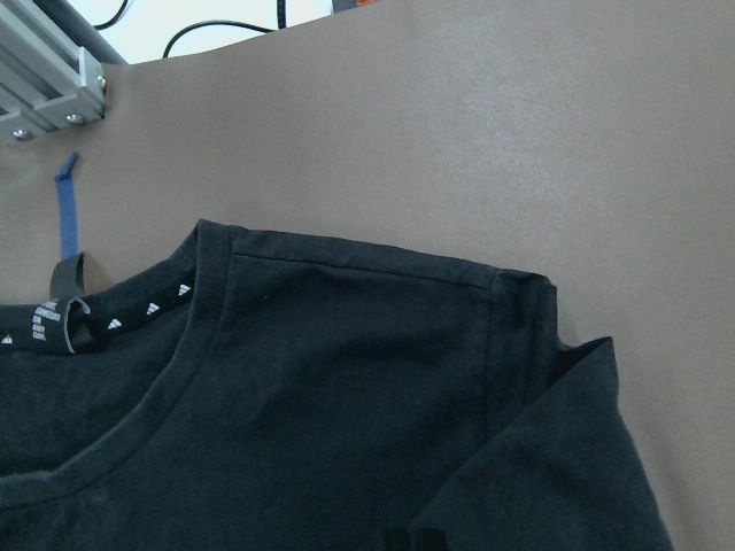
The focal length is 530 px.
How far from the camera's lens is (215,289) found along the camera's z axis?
0.255 metres

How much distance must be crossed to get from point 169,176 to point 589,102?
22.1 centimetres

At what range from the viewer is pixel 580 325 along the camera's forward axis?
0.235m

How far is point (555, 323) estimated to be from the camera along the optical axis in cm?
22.8

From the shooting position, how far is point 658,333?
9.04 inches

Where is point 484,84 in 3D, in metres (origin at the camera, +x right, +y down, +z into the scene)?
(0.060, -0.098, 0.275)

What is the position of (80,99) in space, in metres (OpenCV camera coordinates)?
(-0.154, -0.093, 0.283)

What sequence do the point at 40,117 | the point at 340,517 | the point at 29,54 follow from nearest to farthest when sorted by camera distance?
the point at 340,517
the point at 29,54
the point at 40,117

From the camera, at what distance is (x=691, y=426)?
21.8 cm

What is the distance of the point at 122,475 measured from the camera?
24.2 cm

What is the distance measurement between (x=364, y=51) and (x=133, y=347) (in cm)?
19.7

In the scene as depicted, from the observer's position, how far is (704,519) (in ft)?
0.682

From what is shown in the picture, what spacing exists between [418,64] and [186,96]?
130 millimetres

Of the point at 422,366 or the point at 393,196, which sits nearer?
the point at 422,366

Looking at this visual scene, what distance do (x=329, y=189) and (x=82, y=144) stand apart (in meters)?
0.146

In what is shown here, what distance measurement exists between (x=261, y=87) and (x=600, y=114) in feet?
0.584

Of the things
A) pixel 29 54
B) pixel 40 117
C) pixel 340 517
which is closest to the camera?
pixel 340 517

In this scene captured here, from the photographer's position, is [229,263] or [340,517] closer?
[340,517]

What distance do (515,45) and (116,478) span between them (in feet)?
0.949

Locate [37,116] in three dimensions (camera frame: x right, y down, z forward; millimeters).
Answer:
(-180, -85, 287)

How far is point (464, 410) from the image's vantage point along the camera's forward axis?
0.748ft

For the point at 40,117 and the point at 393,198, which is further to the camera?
the point at 40,117

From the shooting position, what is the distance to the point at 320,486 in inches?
9.00
